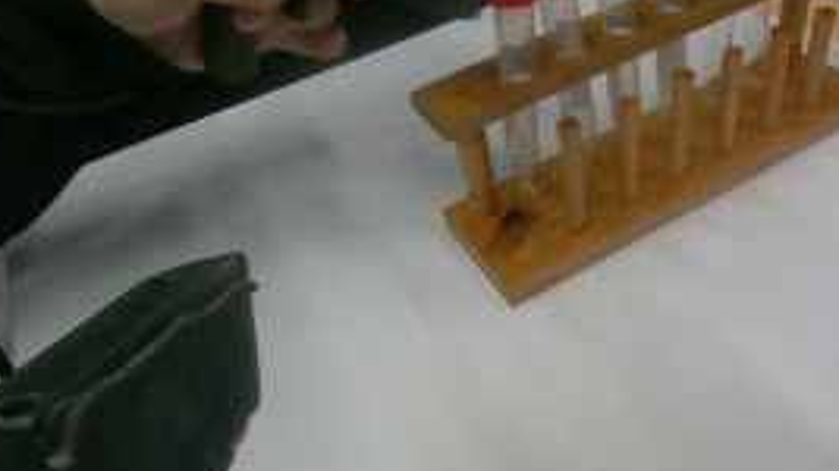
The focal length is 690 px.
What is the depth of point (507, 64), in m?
0.29
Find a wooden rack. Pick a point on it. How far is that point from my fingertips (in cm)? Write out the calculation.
Where the fingertips would meet: at (571, 280), depth ≈ 11.2 cm
Wooden rack: at (683, 155), depth ≈ 32.8 cm
Forward = object depth - fingertip depth = 32.8 - 11.2 = 21.6 cm
Right of the fingertips ≈ 7.1 cm
Down from the fingertips ≈ -4.8 cm
Distance = √(forward² + right² + down²) = √(21.6² + 7.1² + (-4.8)²) = 23.2 cm
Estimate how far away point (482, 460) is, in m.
0.26
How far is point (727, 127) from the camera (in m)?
0.34
